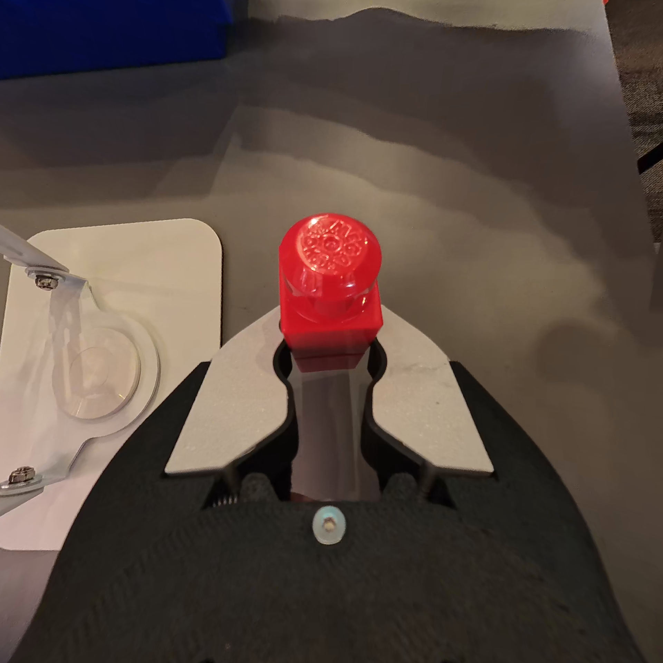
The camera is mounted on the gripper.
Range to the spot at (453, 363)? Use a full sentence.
Relative to the camera, the spot at (453, 363) sits at a depth of 91mm.
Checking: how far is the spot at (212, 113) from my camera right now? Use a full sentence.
Looking through the camera, the spot at (212, 113) is about 228mm away.
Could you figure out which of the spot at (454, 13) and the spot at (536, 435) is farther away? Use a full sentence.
Of the spot at (454, 13) and the spot at (536, 435), the more distant from the viewpoint is the spot at (454, 13).
